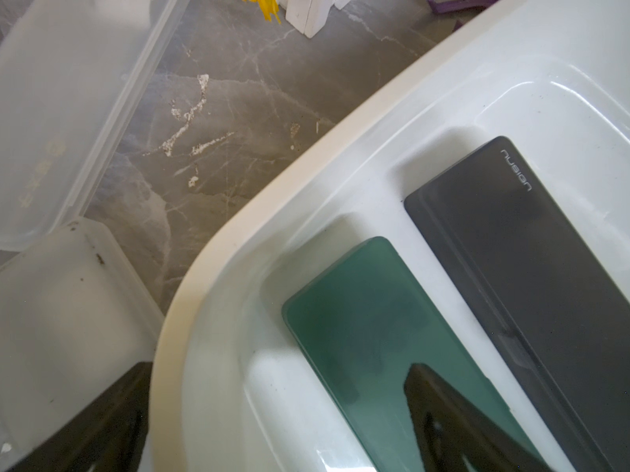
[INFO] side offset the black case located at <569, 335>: right 16 cm
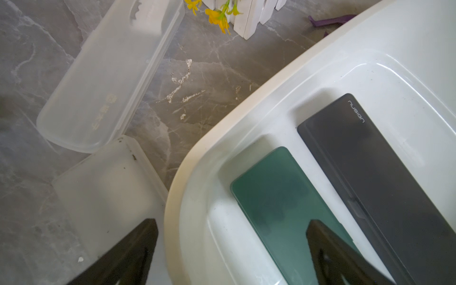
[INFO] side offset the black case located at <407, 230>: right 18 cm
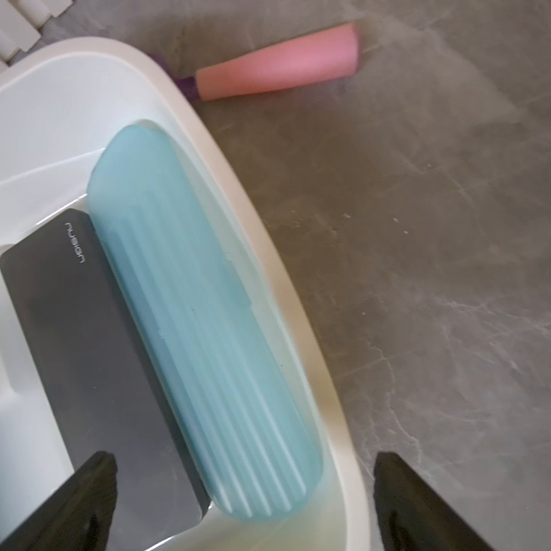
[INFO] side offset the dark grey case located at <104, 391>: left 9 cm
